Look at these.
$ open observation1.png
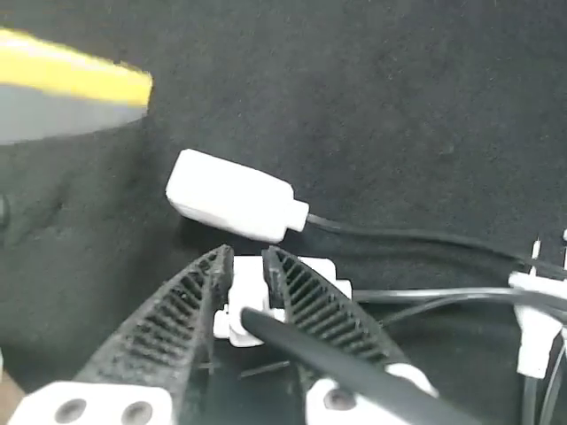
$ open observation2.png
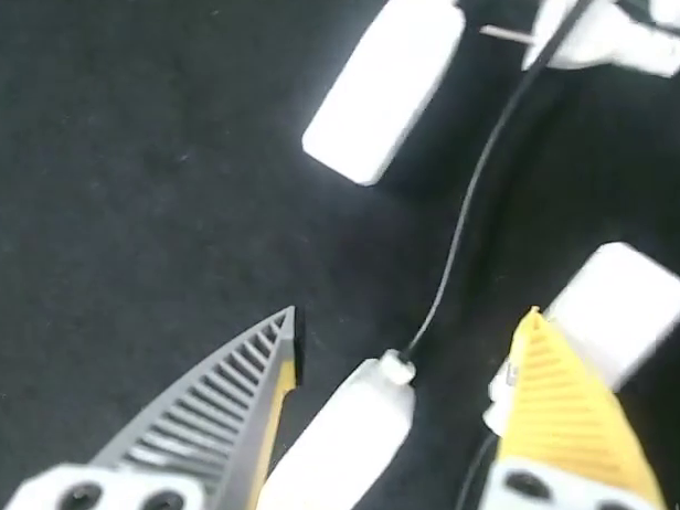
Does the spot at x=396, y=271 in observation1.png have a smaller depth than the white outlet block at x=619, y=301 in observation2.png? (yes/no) No.
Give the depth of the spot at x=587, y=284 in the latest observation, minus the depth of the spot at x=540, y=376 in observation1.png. -37 millimetres.
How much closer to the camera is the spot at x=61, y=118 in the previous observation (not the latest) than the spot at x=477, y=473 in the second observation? 28 millimetres.
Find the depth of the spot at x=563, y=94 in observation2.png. 141 millimetres.
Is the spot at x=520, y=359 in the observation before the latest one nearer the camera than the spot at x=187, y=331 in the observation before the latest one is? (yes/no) No.
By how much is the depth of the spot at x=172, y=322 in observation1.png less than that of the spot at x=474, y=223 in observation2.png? 51 millimetres.
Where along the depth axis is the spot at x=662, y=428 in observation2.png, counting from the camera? 140 millimetres.
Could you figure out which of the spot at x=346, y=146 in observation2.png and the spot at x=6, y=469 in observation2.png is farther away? The spot at x=6, y=469 in observation2.png.
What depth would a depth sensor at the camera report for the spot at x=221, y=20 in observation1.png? 216 millimetres.
